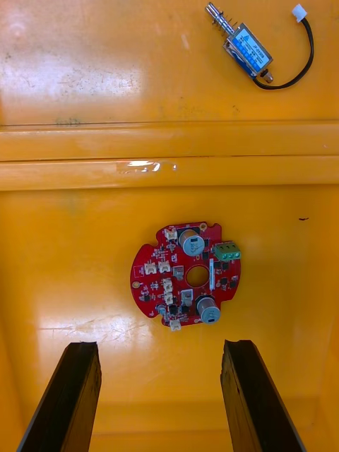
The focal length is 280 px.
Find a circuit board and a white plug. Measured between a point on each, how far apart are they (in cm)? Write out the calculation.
Circuit board: pixel (160, 278), depth ~ 21.9 cm
White plug: pixel (298, 11), depth ~ 17.6 cm
Difference in the image plane ~ 20.0 cm
Depth difference = 21.9 - 17.6 = 4.3 cm
Distance = sqrt(difference in the image plane**2 + depth difference**2) = sqrt(20.0**2 + 4.3**2) = 20.5 cm
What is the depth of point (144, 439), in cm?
28.6
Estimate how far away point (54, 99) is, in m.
0.19
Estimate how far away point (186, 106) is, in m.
0.20
